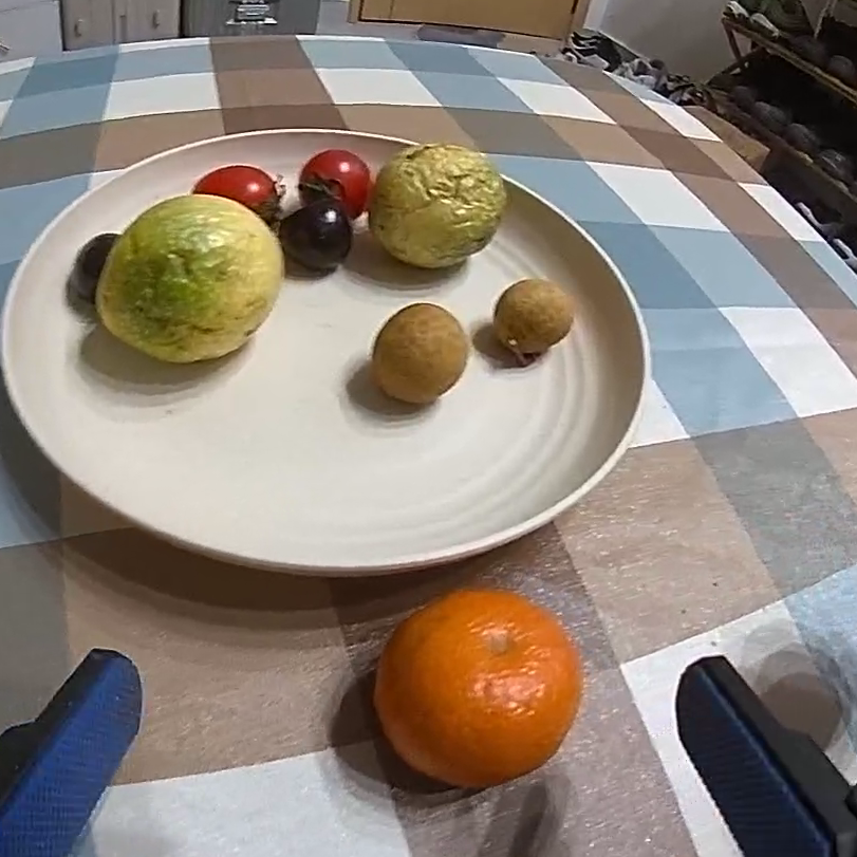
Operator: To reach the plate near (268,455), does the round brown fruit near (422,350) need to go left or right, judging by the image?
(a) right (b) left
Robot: (b)
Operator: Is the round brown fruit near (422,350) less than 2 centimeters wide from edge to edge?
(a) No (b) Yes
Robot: (a)
